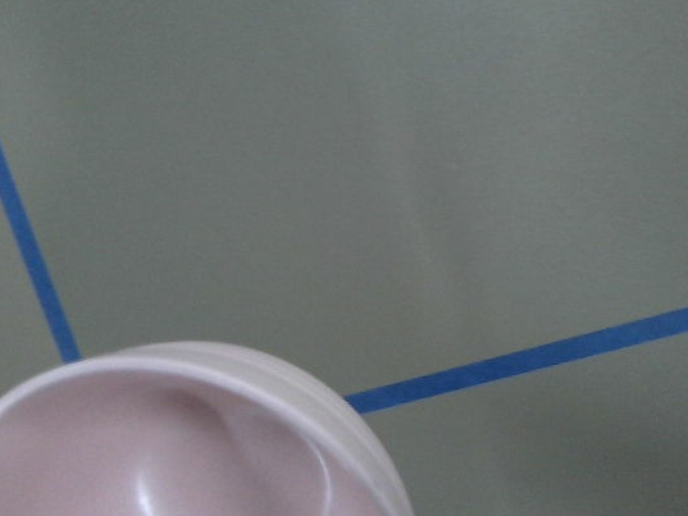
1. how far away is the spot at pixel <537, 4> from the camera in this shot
Close to 0.239 m.
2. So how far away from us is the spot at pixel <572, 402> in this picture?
0.258 m.
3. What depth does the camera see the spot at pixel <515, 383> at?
The camera is 0.261 m from the spot at pixel <515, 383>.
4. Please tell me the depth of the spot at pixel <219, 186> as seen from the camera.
That's 0.269 m.
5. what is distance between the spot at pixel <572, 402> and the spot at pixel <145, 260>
My estimate is 0.204 m.
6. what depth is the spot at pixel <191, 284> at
0.278 m.
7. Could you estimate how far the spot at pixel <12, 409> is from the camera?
0.168 m or so.
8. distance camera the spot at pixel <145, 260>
Approximately 0.280 m.
